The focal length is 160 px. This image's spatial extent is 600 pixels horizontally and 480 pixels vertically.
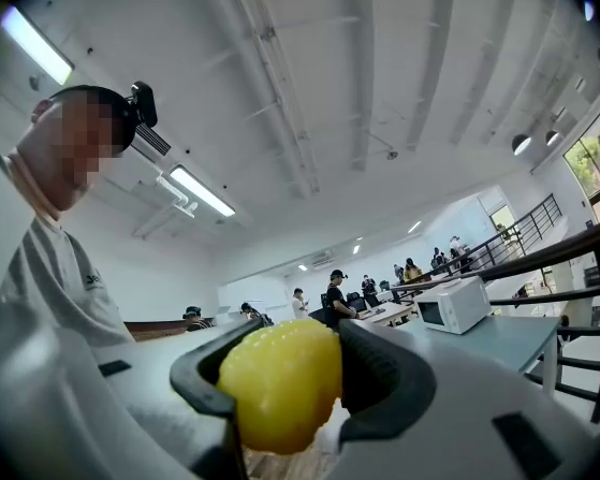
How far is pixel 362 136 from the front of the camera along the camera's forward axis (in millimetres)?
2533

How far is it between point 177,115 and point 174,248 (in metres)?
2.284

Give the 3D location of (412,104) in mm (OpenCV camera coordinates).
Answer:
(2092, -2533, 2089)

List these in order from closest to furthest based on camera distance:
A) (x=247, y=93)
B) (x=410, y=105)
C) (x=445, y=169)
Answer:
(x=247, y=93)
(x=410, y=105)
(x=445, y=169)

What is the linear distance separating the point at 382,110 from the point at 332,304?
344.2 centimetres

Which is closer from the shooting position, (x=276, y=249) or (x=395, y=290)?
(x=395, y=290)

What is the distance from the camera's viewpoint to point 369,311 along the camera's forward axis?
2.453 meters

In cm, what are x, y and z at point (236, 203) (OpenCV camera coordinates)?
(-122.4, -70.0, 297.1)

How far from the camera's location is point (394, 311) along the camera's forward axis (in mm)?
1896

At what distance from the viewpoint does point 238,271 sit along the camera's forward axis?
3.322m

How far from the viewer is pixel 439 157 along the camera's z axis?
3039 millimetres

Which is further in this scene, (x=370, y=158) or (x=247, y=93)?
(x=370, y=158)

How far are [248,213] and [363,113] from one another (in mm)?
2904

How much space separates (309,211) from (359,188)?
1.171 meters

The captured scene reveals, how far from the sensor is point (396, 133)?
266.0 centimetres

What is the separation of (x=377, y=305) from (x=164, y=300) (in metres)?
3.958

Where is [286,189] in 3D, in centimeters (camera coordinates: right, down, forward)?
(-28.4, -101.6, 316.6)

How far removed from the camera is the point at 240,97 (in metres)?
1.438

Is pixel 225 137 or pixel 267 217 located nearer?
pixel 225 137

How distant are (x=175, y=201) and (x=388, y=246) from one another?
21.509 ft

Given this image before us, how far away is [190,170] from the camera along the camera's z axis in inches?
74.30

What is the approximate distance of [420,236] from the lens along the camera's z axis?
18.657 ft

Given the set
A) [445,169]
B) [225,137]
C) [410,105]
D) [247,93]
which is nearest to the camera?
[247,93]
